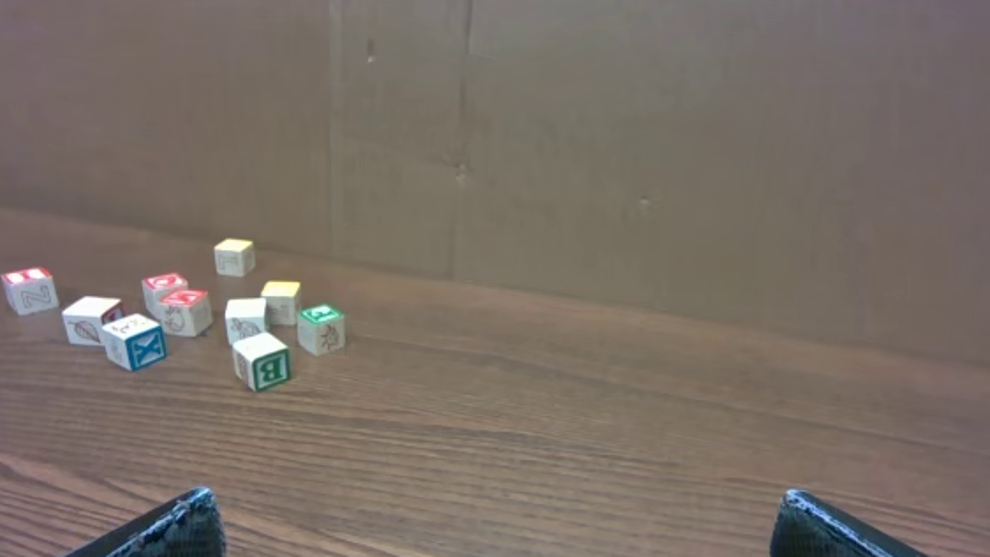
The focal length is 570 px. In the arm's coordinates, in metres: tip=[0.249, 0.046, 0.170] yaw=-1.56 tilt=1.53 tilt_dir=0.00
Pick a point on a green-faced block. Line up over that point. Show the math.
Green-faced block: at (317, 328)
Spot straight below the gripper: below the picture
Offset right in the picture: about -0.131 m
Offset up in the picture: about 0.344 m
Picture right, in the arm's axes = (cos(yaw), sin(yaw)) = (cos(-1.56), sin(-1.56)) = (0.011, -1.000)
Picture up, in the arm's axes = (-sin(yaw), cos(yaw)) = (1.000, 0.011)
Move = offset right * picture right + offset up * picture up = -0.131 * (0.011, -1.000) + 0.344 * (1.000, 0.011) = (0.343, 0.135) m
New position = tip + move = (0.249, 0.046) + (0.343, 0.135) = (0.592, 0.181) m
Distance to move = sqrt(0.343^2 + 0.135^2) = 0.369 m
Already lined up (within 0.02 m)? 0.369 >= 0.02, so no
